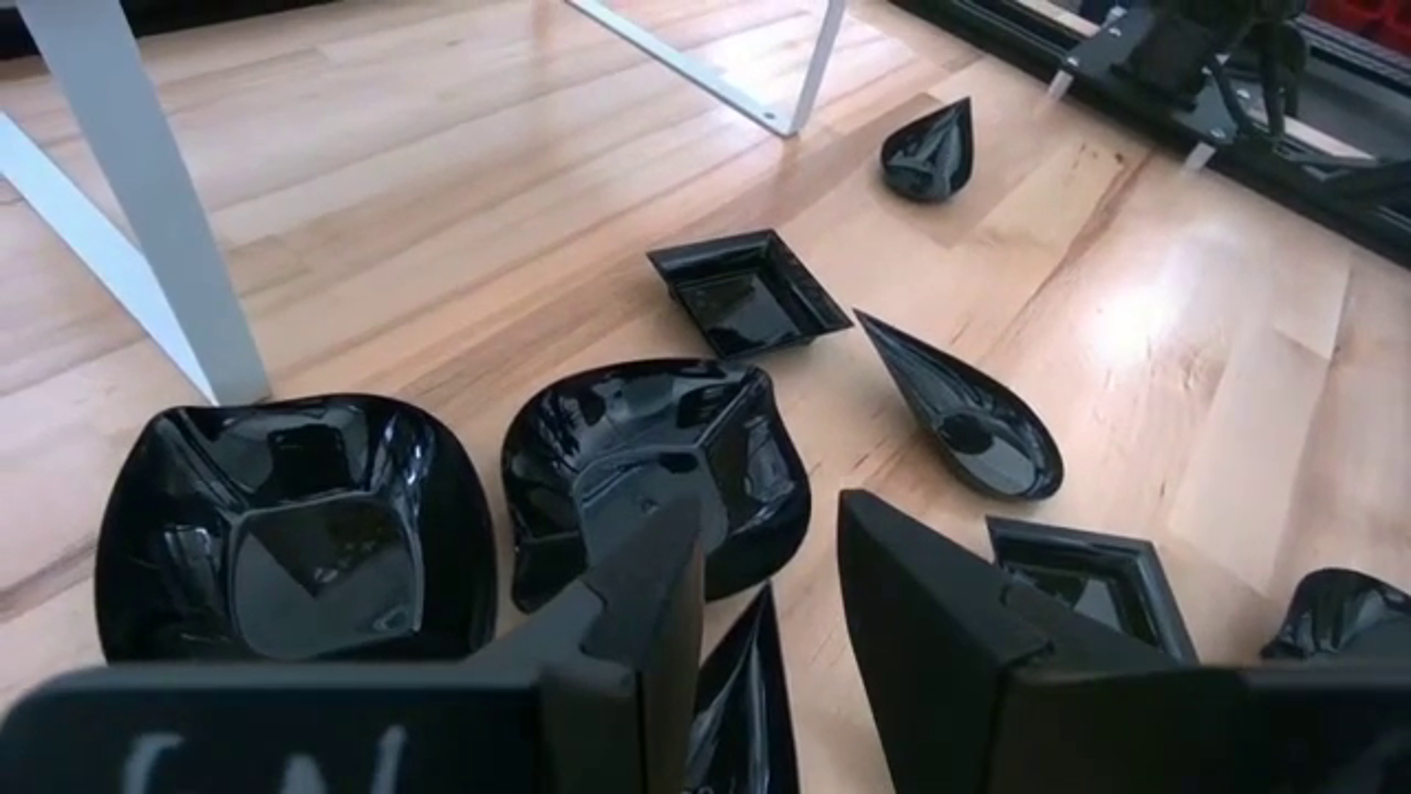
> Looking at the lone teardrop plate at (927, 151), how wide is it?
54 mm
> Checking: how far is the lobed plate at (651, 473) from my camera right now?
228 mm
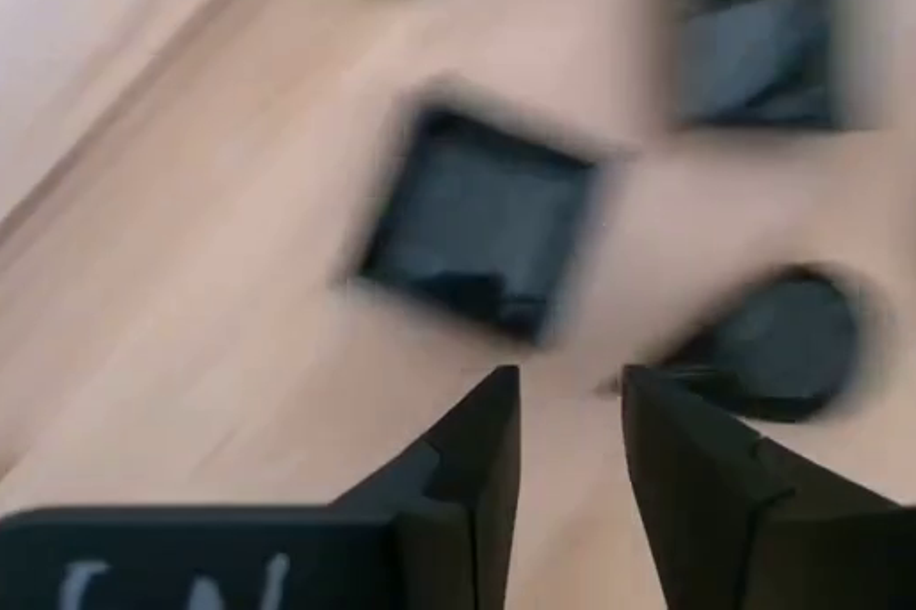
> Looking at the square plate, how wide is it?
61 mm
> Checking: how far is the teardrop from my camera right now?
182 mm
